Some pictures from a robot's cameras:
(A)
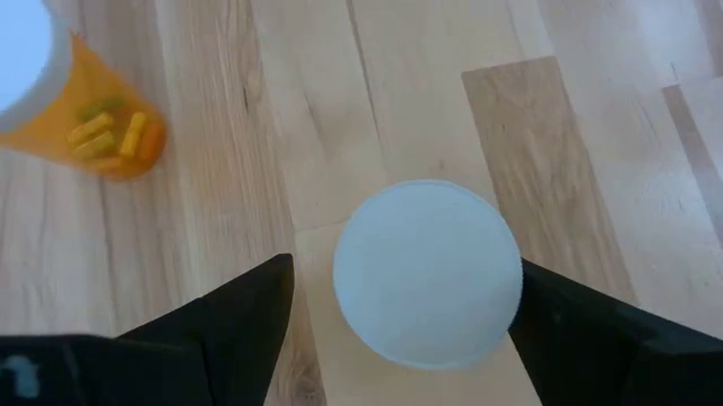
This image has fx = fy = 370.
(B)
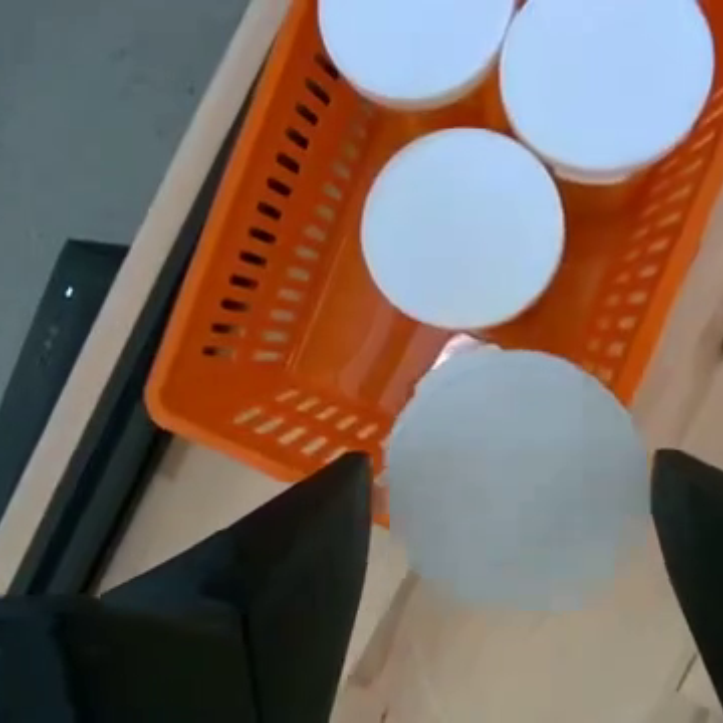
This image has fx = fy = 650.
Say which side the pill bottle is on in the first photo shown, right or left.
left

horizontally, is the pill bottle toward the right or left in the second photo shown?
right

